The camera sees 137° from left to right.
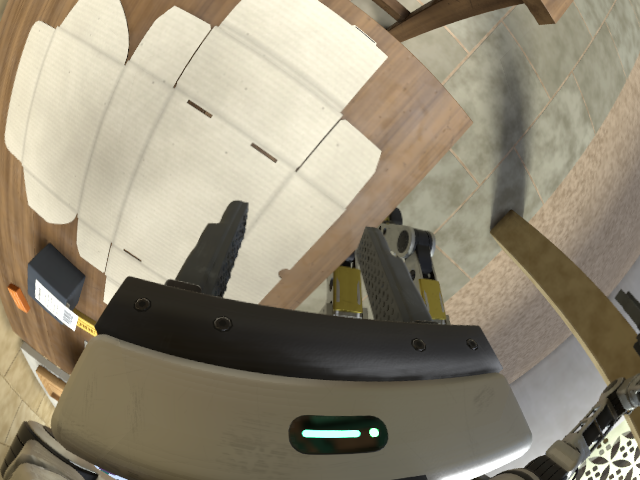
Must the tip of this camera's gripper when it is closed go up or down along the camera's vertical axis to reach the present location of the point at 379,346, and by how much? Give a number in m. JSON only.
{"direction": "down", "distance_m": 0.033}

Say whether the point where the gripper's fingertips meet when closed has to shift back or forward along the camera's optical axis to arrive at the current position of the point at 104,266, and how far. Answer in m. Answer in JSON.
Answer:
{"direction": "forward", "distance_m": 0.211}

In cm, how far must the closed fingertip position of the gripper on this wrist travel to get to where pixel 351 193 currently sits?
18.8

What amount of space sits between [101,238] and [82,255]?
0.08 metres

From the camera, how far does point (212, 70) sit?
0.24 metres

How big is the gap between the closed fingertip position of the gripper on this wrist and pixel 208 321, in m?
0.10

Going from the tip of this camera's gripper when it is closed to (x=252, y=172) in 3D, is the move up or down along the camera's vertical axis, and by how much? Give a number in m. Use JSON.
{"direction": "up", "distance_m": 0.074}

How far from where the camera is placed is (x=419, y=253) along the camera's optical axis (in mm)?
721

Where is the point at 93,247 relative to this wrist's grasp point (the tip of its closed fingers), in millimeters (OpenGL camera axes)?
(-380, -19, -190)

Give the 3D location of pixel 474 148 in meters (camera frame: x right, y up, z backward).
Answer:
(0.742, 0.440, -1.082)

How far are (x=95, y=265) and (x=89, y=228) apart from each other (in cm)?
8.0

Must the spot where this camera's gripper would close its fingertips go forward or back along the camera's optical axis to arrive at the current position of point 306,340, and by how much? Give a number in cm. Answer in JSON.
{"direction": "back", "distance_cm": 9.4}

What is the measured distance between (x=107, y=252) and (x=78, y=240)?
0.233 feet

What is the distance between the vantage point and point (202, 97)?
252mm

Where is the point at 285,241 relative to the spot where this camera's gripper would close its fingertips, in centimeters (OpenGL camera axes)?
(-3.8, -0.8, -20.6)

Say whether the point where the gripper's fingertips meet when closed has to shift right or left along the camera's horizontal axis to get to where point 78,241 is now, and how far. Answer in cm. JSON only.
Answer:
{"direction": "left", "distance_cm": 41.6}

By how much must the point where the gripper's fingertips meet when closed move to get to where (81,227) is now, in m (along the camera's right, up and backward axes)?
(-0.391, 0.015, -0.168)

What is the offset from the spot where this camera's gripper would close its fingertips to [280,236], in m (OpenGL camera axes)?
(-0.044, -0.002, -0.202)

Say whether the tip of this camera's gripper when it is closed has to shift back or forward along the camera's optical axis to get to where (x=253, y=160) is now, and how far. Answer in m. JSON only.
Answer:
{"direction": "forward", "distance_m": 0.145}

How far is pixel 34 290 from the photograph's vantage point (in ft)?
0.98
